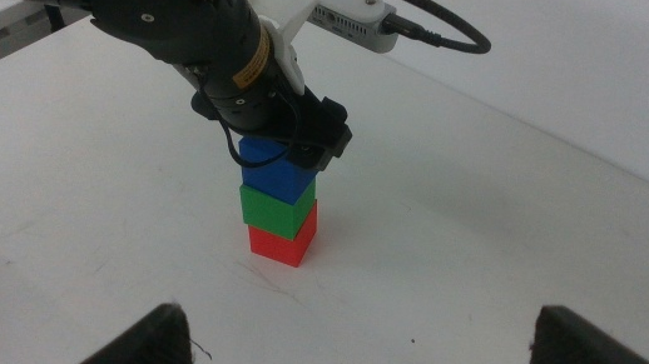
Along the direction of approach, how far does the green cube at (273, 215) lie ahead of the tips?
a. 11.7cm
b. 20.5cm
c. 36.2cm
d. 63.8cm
c.
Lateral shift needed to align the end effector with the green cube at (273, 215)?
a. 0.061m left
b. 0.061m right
a.
